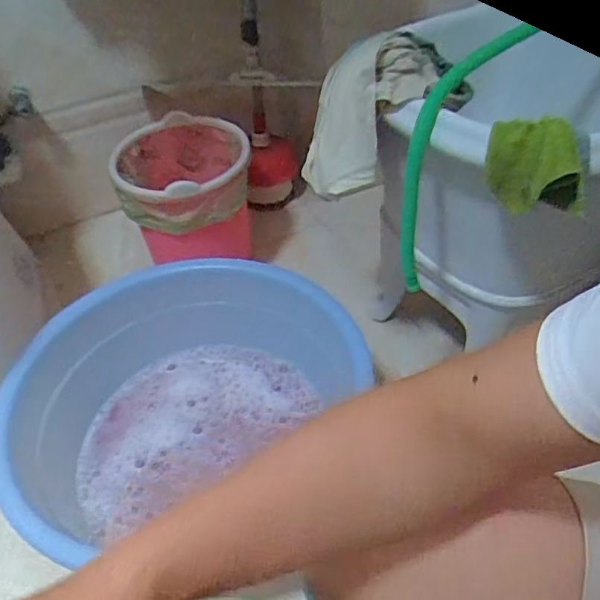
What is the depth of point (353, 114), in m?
0.675
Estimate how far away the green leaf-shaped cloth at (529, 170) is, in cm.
58.6
